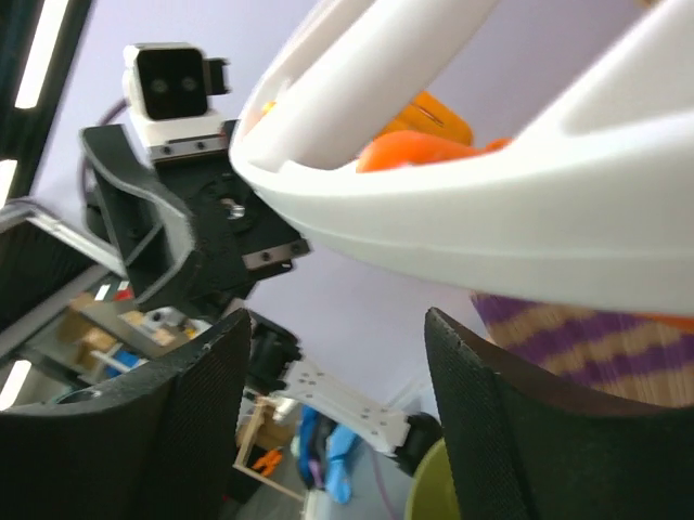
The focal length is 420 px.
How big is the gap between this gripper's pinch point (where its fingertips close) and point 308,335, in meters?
0.839

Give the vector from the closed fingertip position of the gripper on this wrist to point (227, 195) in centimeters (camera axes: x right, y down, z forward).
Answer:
(-7.1, -5.9, 11.3)

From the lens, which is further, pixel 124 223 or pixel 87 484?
pixel 124 223

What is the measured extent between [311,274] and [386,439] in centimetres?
38.6

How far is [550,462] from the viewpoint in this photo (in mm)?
62

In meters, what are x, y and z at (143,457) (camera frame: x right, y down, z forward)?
(-0.032, 0.033, 0.068)

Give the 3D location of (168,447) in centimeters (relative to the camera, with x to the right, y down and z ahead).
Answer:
(-3.2, 3.5, 7.7)

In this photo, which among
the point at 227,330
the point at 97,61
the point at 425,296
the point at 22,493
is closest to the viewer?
the point at 22,493

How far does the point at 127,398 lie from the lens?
68 mm

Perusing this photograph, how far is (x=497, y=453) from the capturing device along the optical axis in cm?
8.2

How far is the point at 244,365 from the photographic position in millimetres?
135

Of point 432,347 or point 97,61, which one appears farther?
point 97,61

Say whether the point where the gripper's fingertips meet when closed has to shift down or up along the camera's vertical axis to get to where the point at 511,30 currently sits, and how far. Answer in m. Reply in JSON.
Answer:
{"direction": "up", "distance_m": 0.379}

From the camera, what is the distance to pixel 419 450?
1.993ft

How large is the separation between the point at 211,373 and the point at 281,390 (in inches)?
19.80

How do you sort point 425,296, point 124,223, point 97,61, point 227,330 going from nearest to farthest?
point 227,330, point 124,223, point 97,61, point 425,296

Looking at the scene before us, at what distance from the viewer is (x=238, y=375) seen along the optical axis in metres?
0.126

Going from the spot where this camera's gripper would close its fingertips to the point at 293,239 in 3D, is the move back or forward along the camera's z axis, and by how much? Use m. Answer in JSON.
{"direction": "forward", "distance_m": 0.121}

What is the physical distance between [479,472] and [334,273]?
794mm

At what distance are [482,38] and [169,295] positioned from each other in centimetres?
66.8

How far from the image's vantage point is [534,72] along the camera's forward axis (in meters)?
0.676

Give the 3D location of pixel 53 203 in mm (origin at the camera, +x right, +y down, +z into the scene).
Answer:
(-589, -112, 847)

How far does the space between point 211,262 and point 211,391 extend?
0.464 ft

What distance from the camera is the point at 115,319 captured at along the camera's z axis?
86.2 cm

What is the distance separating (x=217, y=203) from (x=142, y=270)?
0.206ft

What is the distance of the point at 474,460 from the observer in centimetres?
9.7
